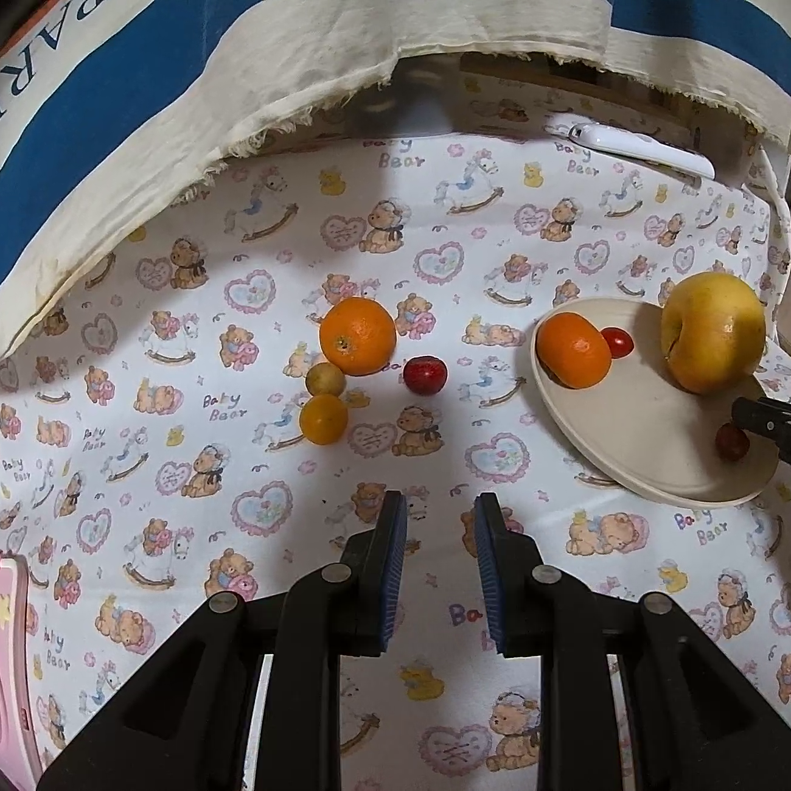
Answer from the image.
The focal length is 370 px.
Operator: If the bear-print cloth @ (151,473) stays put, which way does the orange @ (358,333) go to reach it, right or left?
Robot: left
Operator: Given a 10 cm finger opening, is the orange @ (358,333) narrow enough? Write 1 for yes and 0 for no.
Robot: 1
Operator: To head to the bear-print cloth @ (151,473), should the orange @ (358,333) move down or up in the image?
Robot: down
